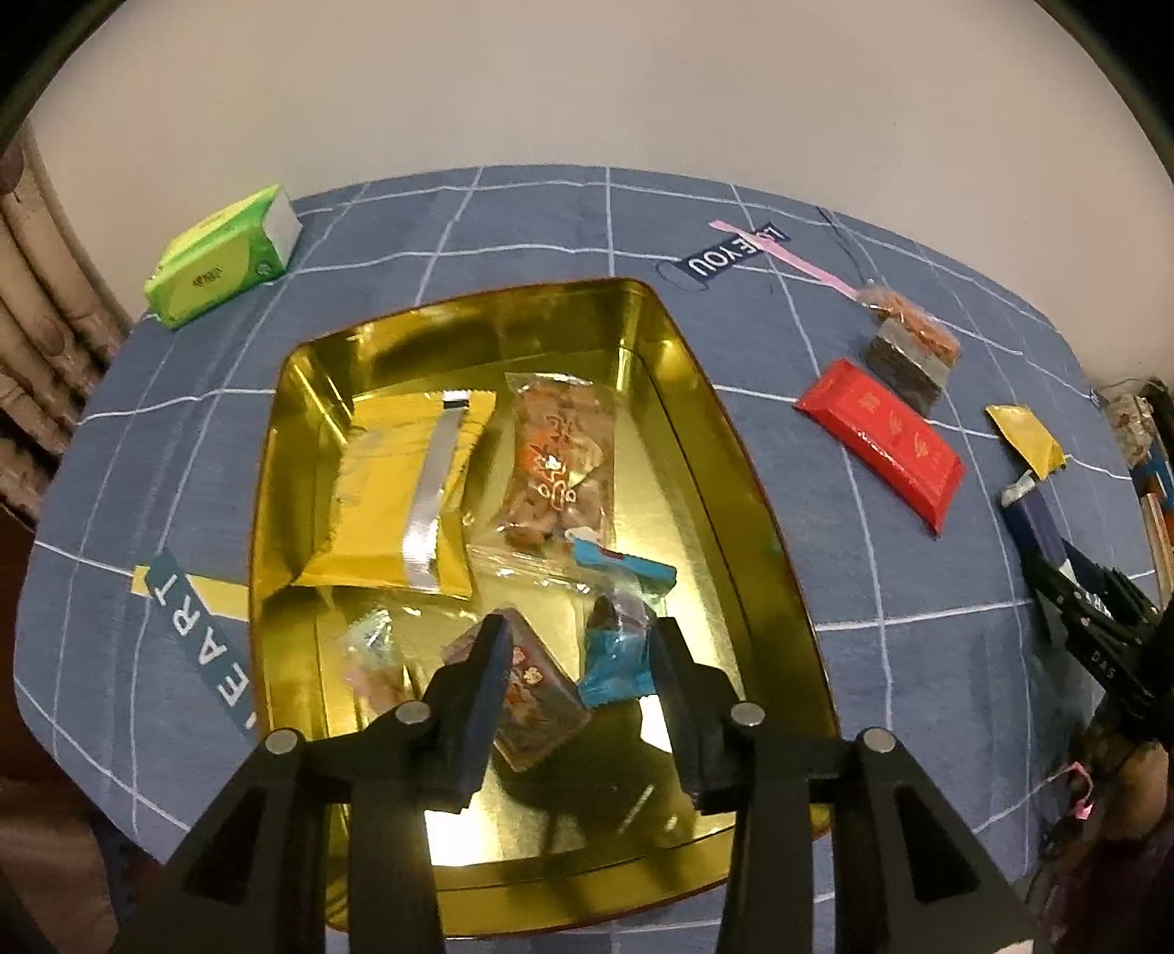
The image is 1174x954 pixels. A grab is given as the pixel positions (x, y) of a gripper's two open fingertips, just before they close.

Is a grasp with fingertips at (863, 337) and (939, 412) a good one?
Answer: Yes

